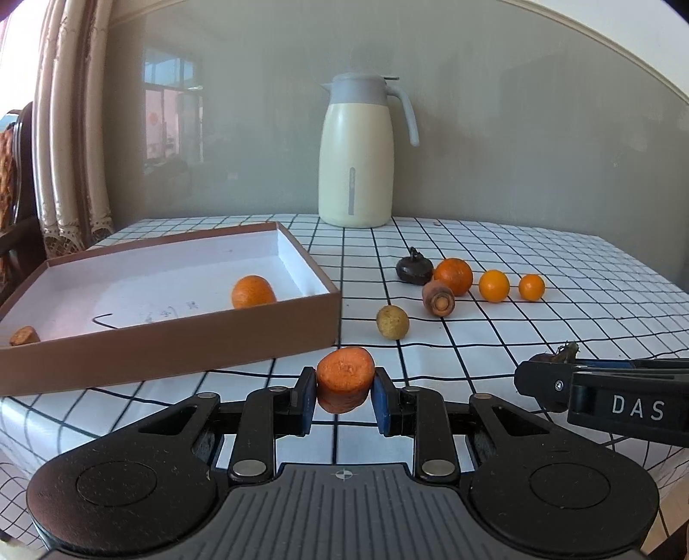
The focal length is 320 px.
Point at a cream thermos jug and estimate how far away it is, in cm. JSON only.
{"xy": [356, 172], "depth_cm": 49.5}
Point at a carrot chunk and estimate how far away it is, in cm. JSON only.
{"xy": [345, 378], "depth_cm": 13.8}
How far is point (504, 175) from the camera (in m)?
0.602
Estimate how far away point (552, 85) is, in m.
0.498
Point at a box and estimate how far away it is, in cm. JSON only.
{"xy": [172, 345], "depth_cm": 19.5}
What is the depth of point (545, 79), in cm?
49.4
